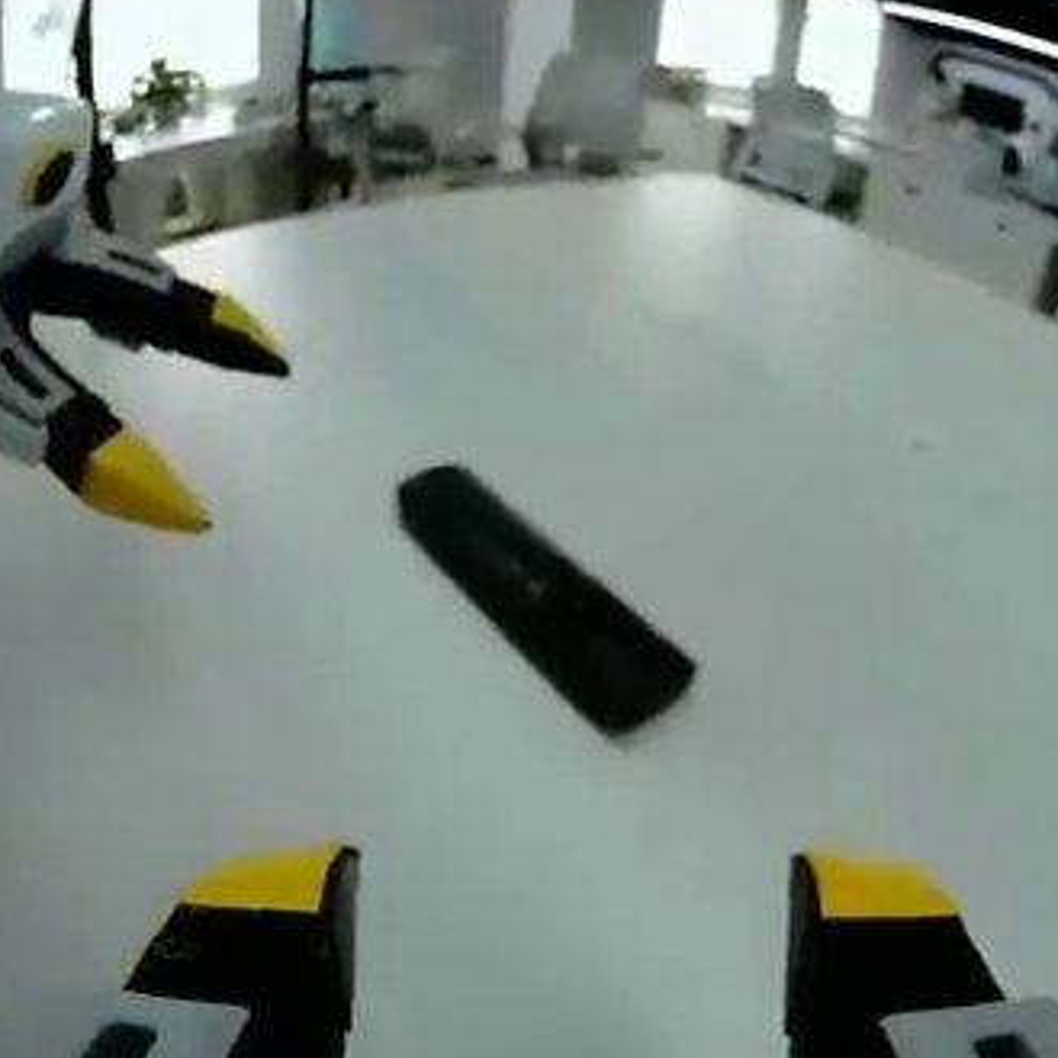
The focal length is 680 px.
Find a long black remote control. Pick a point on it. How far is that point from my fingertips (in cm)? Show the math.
Where the fingertips would meet: pixel (620, 800), depth ≈ 12.8 cm
Long black remote control: pixel (596, 651), depth ≈ 22.7 cm
Forward = object depth - fingertip depth = 22.7 - 12.8 = 9.9 cm
Right of the fingertips ≈ 0.0 cm
Down from the fingertips ≈ -1.2 cm
Total distance = √(forward² + right² + down²) = √(9.9² + 0.0² + (-1.2)²) = 10.0 cm
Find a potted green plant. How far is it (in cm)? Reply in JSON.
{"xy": [165, 94], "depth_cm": 206.9}
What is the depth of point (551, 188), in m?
0.838
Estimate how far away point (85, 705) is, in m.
0.196
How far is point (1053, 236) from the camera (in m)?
1.826
